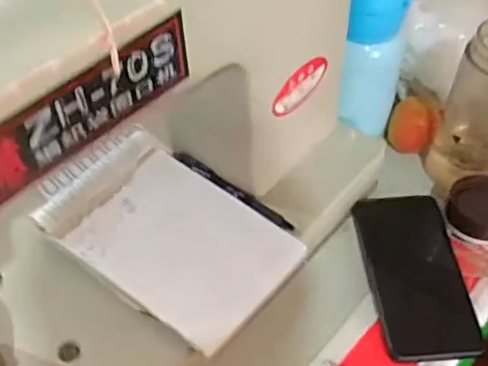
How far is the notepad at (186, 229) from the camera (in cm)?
49.1
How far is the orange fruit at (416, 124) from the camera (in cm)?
60.0
